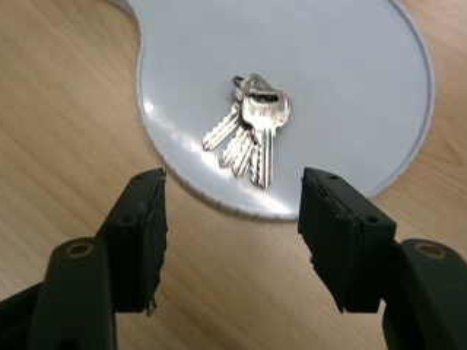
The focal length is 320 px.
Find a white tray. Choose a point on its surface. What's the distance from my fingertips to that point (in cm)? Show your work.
Where the fingertips would meet: pixel (231, 193), depth ≈ 11.2 cm
White tray: pixel (350, 64), depth ≈ 18.3 cm
Ahead = object depth − fingertip depth = 18.3 − 11.2 = 7.1 cm
Right of the fingertips ≈ 7.5 cm
Down from the fingertips ≈ -7.0 cm
Distance = √(ahead² + right² + down²) = √(7.1² + 7.5² + (-7.0)²) = 12.5 cm
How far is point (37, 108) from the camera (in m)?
0.198
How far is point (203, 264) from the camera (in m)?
0.172
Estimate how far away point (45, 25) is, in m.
0.212
